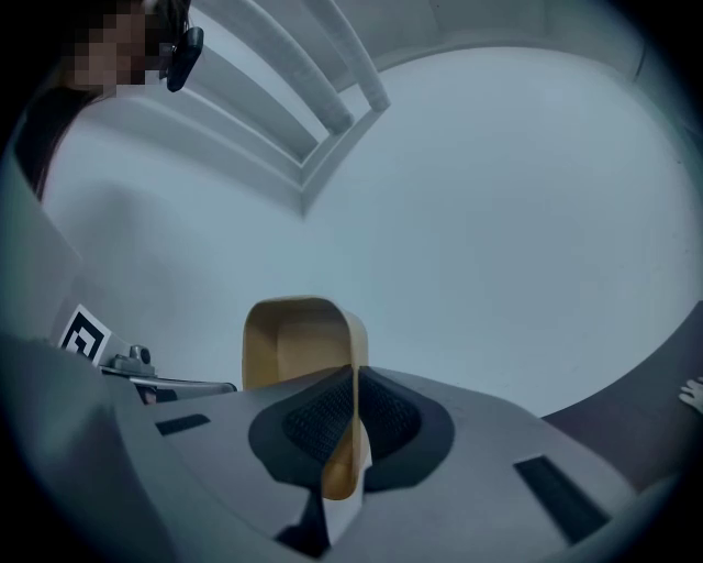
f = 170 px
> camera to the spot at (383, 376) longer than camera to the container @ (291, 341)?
no
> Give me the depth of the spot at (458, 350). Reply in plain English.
The spot at (458, 350) sits about 37 centimetres away.
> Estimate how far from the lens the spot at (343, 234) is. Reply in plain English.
Estimated at 59 centimetres.
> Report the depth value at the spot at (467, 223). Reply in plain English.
Approximately 39 centimetres.
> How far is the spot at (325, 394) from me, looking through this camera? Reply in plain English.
It's roughly 8 centimetres from the lens.
